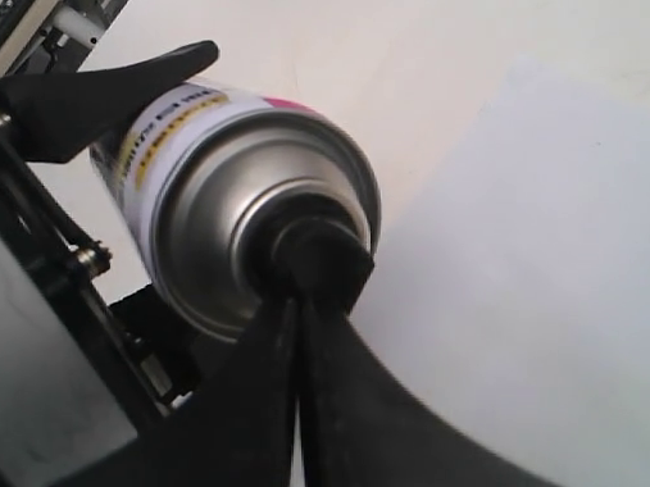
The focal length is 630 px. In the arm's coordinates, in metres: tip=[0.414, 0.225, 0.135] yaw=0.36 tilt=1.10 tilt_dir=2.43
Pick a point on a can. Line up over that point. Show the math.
Can: at (212, 158)
Going straight down, the gripper lands at: (606, 474)
Gap right in the image ≈ -0.016 m
Gap up in the image ≈ 0.051 m
Image right, in the arm's axes = (cos(yaw), sin(yaw)) = (cos(0.36), sin(0.36)) = (0.936, 0.352)
Image up, in the arm's axes = (-sin(yaw), cos(yaw)) = (-0.352, 0.936)
Move = gap right · image right + gap up · image up = -0.016 · (0.936, 0.352) + 0.051 · (-0.352, 0.936) = (-0.033, 0.042) m
Goal = tip + move = (0.414, 0.225) + (-0.033, 0.042) = (0.381, 0.267) m
Length of the move = √((-0.033)² + 0.042²) = 0.053 m
Already lined up (within 0.02 m)? 0.053 ≥ 0.02, so no
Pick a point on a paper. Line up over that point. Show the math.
Paper: at (531, 299)
Going straight down, the gripper lands at: (606, 474)
Gap right in the image ≈ -0.013 m
Gap up in the image ≈ 0.069 m
Image right, in the arm's axes = (cos(yaw), sin(yaw)) = (cos(0.36), sin(0.36)) = (0.936, 0.352)
Image up, in the arm's axes = (-sin(yaw), cos(yaw)) = (-0.352, 0.936)
Move = gap right · image right + gap up · image up = -0.013 · (0.936, 0.352) + 0.069 · (-0.352, 0.936) = (-0.036, 0.060) m
Goal = tip + move = (0.414, 0.225) + (-0.036, 0.060) = (0.378, 0.285) m
Length of the move = √((-0.036)² + 0.060²) = 0.070 m
Already lined up (within 0.02 m)? 0.070 ≥ 0.02, so no
